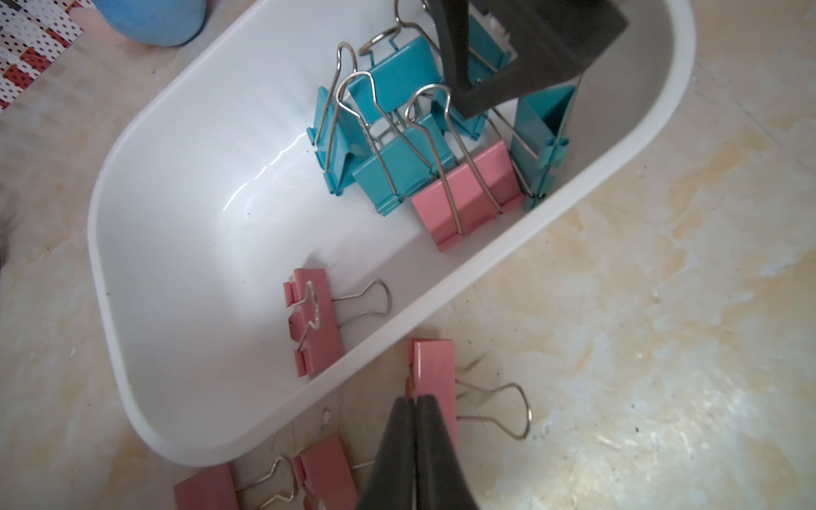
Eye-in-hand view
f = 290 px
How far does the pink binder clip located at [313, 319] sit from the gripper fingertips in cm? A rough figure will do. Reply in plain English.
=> roughly 8 cm
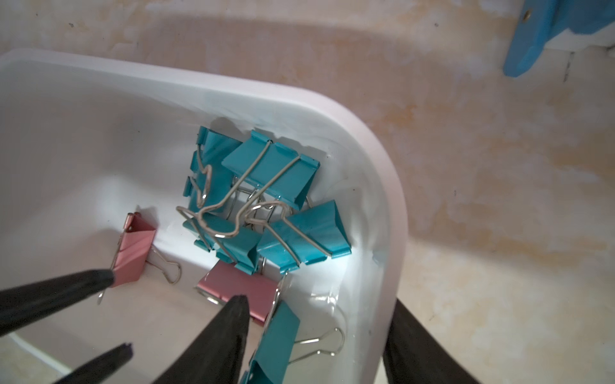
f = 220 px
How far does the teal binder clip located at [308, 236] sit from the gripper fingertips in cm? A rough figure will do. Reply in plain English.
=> roughly 5 cm
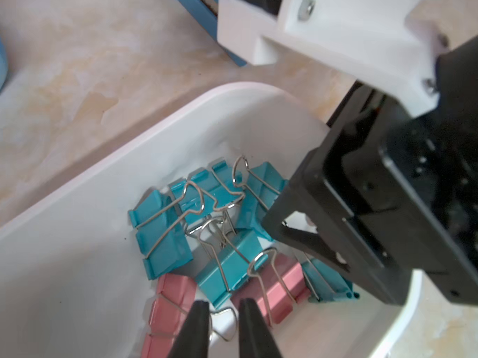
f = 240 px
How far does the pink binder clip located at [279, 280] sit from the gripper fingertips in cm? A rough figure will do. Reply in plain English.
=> roughly 7 cm
